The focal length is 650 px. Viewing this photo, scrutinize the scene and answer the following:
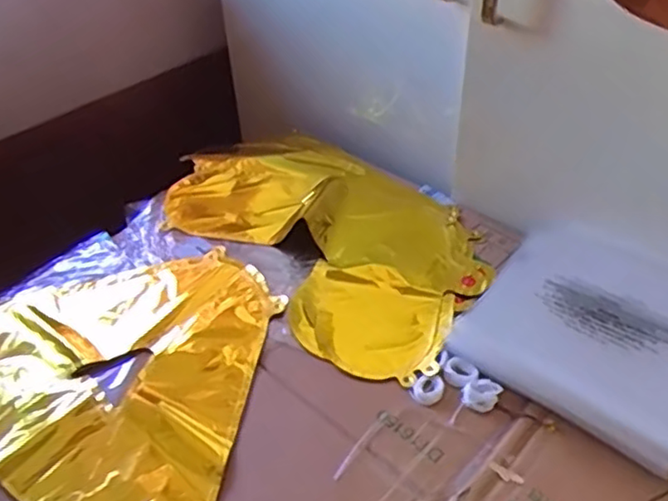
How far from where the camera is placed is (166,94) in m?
1.126

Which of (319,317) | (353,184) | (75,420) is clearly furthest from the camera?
(353,184)

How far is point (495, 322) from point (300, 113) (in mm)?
831

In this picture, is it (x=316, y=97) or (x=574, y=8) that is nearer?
(x=574, y=8)

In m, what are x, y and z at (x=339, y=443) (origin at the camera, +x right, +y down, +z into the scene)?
(0.005, 0.160, 0.537)

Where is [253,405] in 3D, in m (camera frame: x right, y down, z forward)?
(-0.071, 0.135, 0.566)

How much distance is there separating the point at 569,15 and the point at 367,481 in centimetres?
44.9

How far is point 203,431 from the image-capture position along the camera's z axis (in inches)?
21.18

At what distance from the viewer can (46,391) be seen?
1.927 feet

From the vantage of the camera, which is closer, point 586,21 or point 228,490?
point 228,490

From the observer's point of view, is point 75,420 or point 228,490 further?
point 75,420

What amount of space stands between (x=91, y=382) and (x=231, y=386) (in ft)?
0.433

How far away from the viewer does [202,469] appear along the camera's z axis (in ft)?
1.681

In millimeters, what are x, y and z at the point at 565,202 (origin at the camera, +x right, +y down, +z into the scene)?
(242, -50, 682)

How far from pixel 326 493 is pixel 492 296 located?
24.7 centimetres

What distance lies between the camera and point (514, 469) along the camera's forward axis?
1.686ft

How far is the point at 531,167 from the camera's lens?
2.273ft

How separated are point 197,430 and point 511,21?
0.473 meters

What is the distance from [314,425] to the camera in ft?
1.814

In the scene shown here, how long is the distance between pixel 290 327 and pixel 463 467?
206 millimetres

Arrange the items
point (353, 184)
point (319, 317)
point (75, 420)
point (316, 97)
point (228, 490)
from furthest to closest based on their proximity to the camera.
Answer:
point (316, 97) → point (353, 184) → point (319, 317) → point (75, 420) → point (228, 490)

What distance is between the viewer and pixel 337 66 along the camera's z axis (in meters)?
1.341

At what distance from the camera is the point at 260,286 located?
665 millimetres
